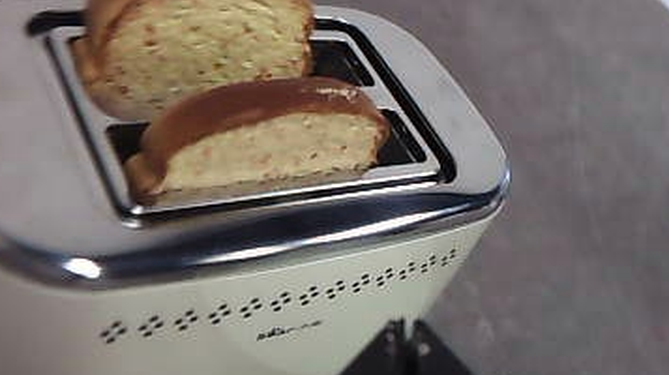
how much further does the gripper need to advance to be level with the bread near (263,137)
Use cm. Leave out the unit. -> 19.2
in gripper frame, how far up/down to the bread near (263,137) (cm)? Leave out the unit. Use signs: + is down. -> 2.7
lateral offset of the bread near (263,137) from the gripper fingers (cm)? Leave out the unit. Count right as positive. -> -5.4
